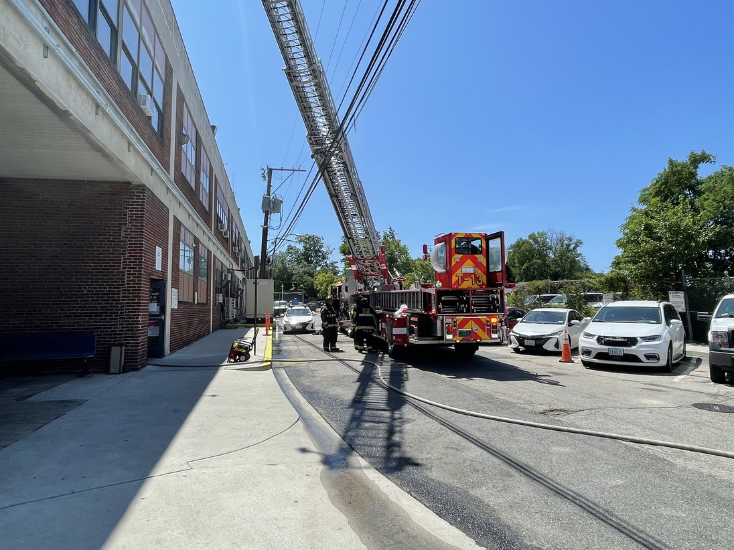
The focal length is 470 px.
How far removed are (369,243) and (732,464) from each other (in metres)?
14.7

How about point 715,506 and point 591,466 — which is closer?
point 715,506

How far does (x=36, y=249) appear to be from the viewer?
368 inches

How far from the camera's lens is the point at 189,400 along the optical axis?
7.18m

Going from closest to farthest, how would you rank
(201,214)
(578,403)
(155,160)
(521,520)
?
(521,520) < (578,403) < (155,160) < (201,214)

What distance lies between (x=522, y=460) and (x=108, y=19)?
9.65m

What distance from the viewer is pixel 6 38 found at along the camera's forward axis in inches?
188

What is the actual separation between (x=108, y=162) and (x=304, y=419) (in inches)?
230

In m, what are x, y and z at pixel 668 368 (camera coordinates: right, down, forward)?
(6.71, 2.08, 10.50)

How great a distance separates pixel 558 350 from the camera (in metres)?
14.5

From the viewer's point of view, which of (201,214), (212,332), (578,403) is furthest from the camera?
(212,332)

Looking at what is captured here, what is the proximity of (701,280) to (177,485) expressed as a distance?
17654 millimetres

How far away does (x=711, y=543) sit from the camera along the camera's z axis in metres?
3.07

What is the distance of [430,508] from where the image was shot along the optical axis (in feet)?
12.0

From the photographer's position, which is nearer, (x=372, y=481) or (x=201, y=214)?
(x=372, y=481)

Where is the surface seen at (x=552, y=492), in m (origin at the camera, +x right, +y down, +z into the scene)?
(1.52, 1.79, 3.90)

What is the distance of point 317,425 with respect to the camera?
6156 millimetres

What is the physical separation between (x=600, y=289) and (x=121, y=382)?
18.7m

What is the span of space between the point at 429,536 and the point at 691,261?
17874mm

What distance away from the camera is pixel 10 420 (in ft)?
19.1

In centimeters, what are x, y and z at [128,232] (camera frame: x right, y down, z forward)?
(-493, -88, 971)

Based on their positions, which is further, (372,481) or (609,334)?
(609,334)

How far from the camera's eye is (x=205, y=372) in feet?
32.5
